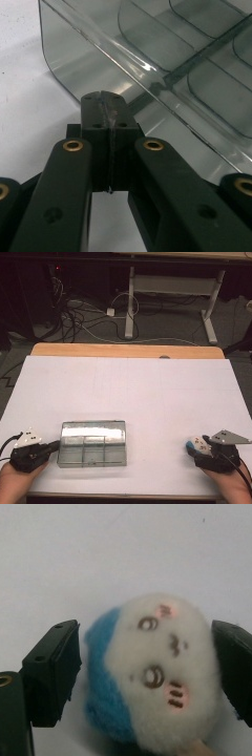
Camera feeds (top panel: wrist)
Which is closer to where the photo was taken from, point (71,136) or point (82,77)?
Between point (71,136) and point (82,77), the lens is nearest to point (71,136).
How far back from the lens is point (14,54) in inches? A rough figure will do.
From the viewpoint of this photo, point (14,54) is 5 inches away.
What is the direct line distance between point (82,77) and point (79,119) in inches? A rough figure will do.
The distance separating point (82,77) and point (79,119) is roughly 1 inch.
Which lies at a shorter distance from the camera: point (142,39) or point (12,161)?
Between point (142,39) and point (12,161), the one more in the foreground is point (12,161).
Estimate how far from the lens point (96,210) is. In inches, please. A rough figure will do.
Seen from the camera, point (96,210) lies at a depth of 4 inches.
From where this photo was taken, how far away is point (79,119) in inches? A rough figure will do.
Point (79,119) is at a depth of 5 inches.
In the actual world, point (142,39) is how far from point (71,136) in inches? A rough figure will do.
Measured in 3D, the distance from point (142,39) to point (71,136) is 5 inches.
